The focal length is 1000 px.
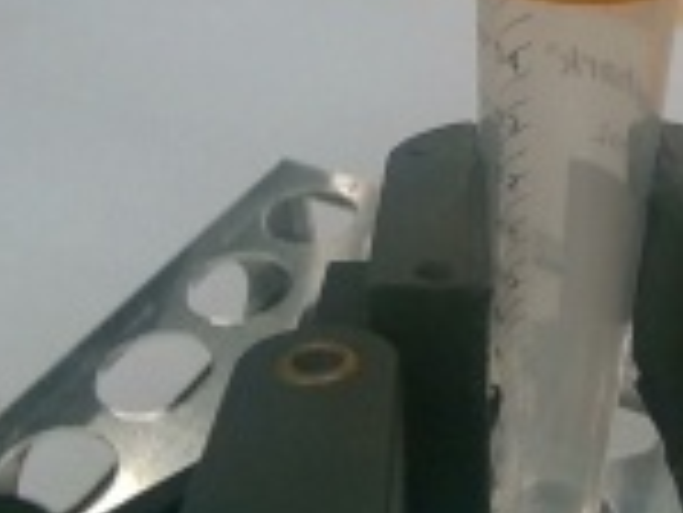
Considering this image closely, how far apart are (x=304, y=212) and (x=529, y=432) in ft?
0.337

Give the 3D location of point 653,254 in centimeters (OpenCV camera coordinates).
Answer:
(2.8, 0.0, 8.6)

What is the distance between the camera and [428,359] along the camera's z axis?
0.246ft

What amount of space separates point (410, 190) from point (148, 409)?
88mm

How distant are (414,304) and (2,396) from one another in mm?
222

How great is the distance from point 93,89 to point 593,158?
346mm

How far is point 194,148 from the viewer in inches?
14.14

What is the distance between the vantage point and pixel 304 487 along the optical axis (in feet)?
0.200

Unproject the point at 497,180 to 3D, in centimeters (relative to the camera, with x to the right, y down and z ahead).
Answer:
(1.3, -0.6, 8.2)

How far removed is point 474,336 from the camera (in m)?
0.074

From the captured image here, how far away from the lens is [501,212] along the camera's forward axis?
8.3 cm

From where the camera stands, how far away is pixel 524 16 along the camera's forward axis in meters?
0.069

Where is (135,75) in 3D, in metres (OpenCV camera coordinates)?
(-0.079, -0.071, 0.404)

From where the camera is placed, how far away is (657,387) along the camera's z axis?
0.088 meters

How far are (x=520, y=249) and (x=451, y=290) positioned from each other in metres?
0.014

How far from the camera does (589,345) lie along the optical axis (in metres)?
0.093

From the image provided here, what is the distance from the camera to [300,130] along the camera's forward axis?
36.3cm
